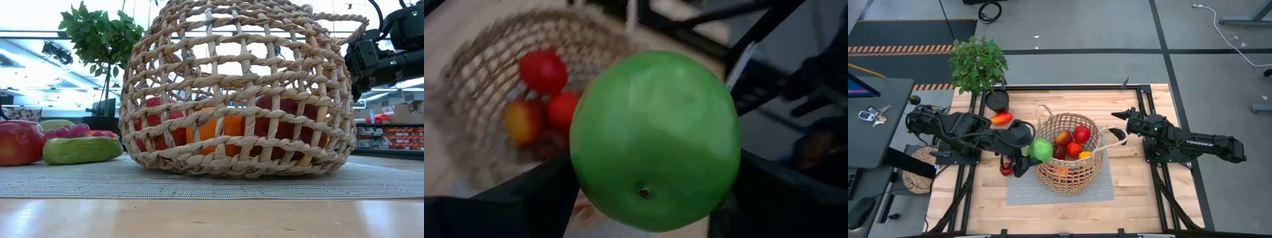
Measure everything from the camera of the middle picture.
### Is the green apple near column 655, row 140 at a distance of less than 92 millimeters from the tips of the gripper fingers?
Yes.

